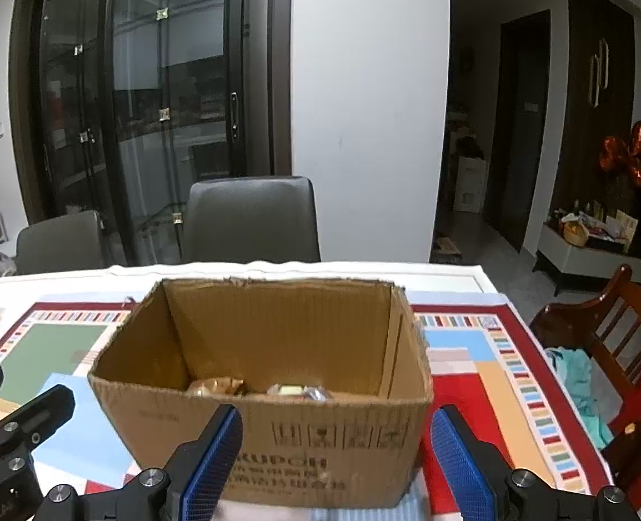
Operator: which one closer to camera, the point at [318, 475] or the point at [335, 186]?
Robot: the point at [318, 475]
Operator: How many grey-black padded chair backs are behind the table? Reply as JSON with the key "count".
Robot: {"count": 2}
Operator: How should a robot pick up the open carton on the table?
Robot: Grip it gently by one of its upper side walls and keep it upright so nothing inside spills out.
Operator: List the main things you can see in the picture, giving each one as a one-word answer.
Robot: Box, tablecloth, table, chairs, gripper, door, wall, balloons
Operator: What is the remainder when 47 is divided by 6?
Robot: The remainder is 5.
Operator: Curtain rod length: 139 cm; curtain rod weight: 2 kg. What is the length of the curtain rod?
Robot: The curtain rod is 139 cm long.
